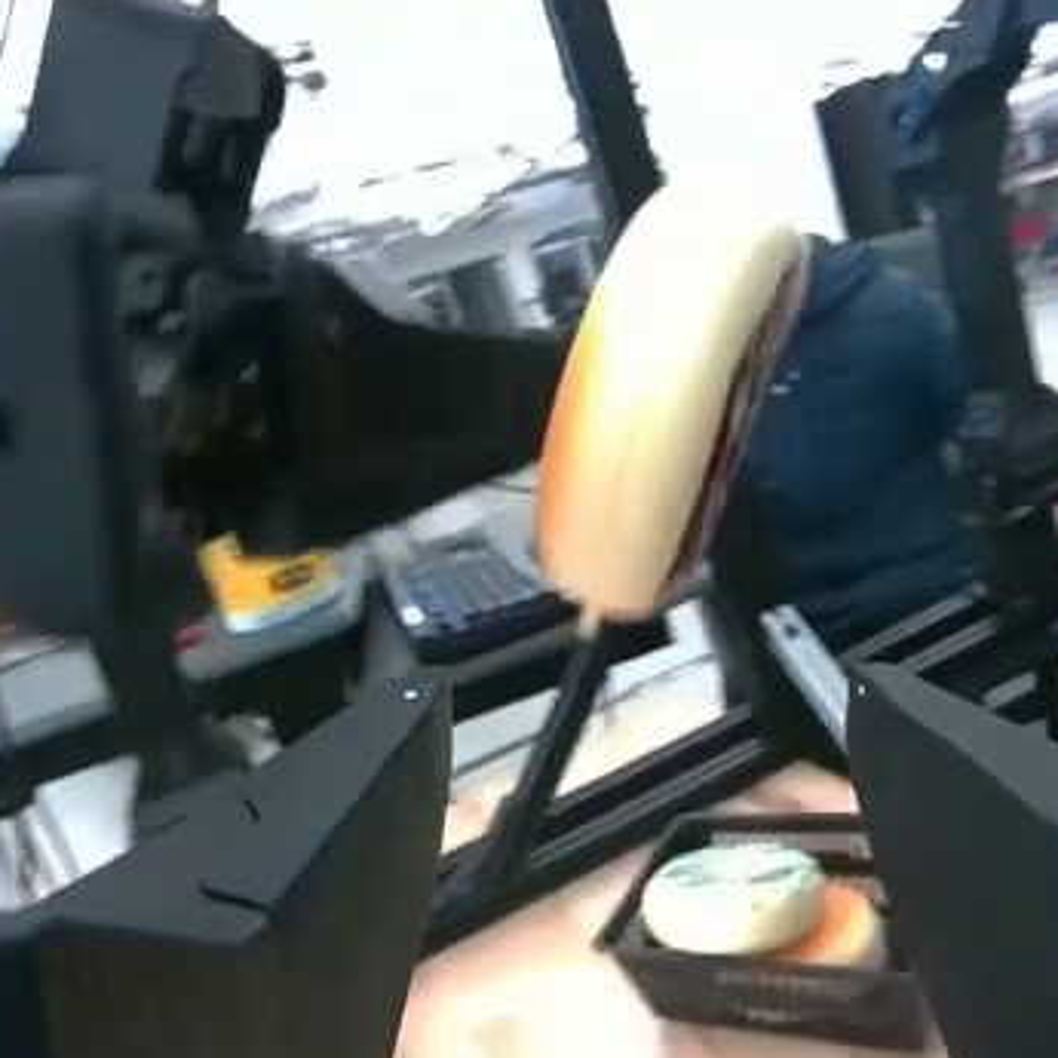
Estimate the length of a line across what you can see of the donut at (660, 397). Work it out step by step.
True size ~ 3.3 cm
Edges: (561, 376), (744, 447)
Size in the image = sqrt((744 - 561)**2 + (447 - 376)**2) = 196 px
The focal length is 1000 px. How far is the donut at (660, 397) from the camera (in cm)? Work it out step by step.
Distance from the camera = focal length * true size / size in the image = 1000 * 3.3 / 196 = 16.8 cm
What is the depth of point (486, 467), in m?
0.202
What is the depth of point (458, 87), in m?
3.717
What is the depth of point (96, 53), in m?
0.195
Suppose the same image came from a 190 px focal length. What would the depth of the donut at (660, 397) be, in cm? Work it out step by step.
Distance from the camera = focal length * true size / size in the image = 190 * 3.3 / 196 = 3.2 cm
